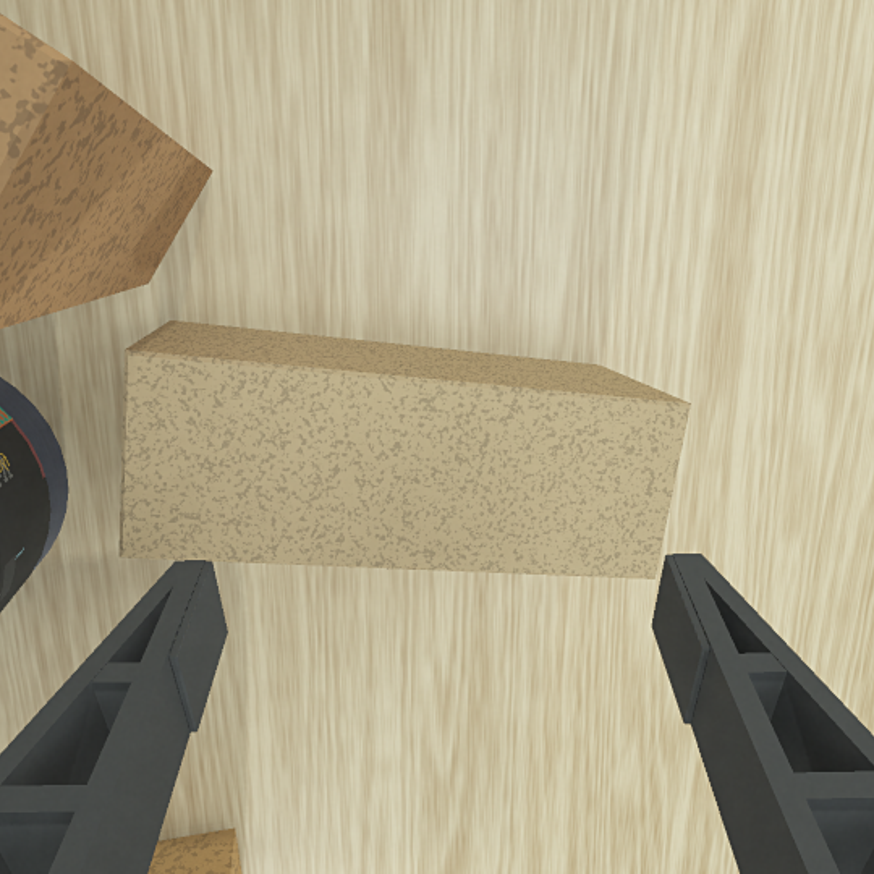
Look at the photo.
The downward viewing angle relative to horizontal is 72°.
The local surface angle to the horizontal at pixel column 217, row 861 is 90°.
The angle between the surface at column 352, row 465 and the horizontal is 0°.
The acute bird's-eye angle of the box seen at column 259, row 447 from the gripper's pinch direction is 8°.
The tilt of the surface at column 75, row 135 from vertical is 0°.
